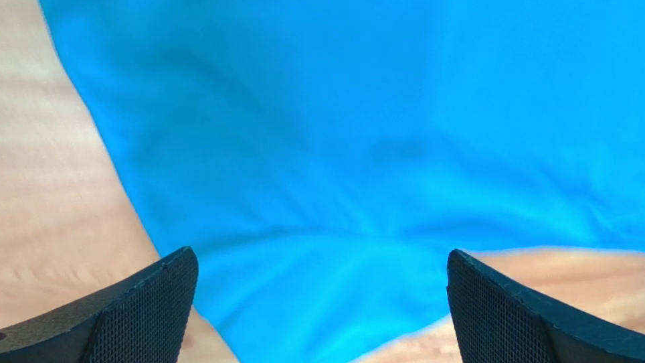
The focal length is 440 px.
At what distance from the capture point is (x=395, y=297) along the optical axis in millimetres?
282

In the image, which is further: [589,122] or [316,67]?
[589,122]

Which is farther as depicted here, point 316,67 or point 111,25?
point 316,67

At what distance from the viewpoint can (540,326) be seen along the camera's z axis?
83 mm

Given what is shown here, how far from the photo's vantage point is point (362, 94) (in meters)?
0.225

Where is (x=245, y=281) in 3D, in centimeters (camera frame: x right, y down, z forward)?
(-4.4, 5.7, 24.6)

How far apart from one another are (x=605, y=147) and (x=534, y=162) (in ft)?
0.187

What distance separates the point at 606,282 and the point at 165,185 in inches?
13.65

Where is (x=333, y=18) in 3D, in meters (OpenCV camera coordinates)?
(0.005, -0.076, 0.207)

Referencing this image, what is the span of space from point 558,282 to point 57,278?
1.106 ft

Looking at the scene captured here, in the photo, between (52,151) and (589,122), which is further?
(589,122)

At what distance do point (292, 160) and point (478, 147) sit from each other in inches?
4.42

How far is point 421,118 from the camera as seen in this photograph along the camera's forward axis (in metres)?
0.240

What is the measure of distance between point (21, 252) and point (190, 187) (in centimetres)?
8.4

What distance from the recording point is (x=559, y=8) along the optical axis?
0.240 m

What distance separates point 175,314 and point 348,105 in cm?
13.9

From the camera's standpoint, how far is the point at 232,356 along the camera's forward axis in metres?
0.263

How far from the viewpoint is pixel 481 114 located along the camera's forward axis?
25.0 centimetres

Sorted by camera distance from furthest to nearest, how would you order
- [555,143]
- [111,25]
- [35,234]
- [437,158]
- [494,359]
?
[555,143]
[437,158]
[35,234]
[111,25]
[494,359]

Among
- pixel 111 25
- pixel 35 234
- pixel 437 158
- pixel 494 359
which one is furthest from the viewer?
pixel 437 158

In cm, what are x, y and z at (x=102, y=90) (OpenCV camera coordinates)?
(-9.5, -3.9, 18.9)

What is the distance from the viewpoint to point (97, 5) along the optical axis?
17.7 cm

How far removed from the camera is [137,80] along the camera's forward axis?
19.2 cm
